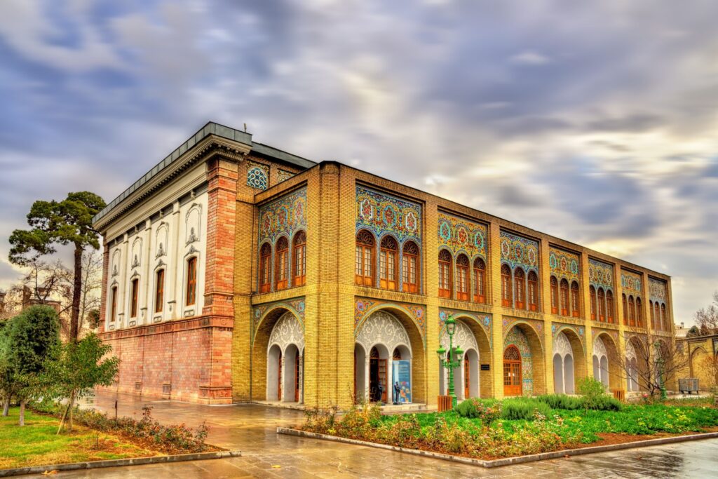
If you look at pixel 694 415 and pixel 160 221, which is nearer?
pixel 694 415

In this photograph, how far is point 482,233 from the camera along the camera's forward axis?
2859 centimetres

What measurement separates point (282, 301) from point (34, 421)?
9788 millimetres

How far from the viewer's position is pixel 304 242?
22.9 metres

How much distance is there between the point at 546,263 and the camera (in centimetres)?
3186

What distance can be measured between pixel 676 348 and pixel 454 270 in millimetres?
21774

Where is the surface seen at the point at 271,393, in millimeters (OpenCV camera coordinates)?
(-3666, 6449, 24641)

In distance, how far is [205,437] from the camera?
1170 centimetres

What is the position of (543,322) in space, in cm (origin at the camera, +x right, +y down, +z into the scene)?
(968, 435, 3086)

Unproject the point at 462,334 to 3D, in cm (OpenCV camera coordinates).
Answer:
(478, 440, 2709)

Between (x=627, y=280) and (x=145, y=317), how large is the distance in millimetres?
30667

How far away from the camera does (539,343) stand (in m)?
30.4

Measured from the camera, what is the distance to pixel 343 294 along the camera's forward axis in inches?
830

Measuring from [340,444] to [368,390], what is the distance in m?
9.84

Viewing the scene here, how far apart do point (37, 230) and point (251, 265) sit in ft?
81.5

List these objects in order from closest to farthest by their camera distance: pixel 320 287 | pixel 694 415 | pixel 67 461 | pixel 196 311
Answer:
pixel 67 461 → pixel 694 415 → pixel 320 287 → pixel 196 311

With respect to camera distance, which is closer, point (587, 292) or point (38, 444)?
point (38, 444)

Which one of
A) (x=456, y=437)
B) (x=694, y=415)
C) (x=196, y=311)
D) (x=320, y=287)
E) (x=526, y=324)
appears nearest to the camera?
(x=456, y=437)

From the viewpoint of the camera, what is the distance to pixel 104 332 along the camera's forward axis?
35.5 m

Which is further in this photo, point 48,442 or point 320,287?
point 320,287

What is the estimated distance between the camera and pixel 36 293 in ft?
139

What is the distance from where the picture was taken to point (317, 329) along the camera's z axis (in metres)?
20.7

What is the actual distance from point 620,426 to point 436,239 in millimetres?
11932
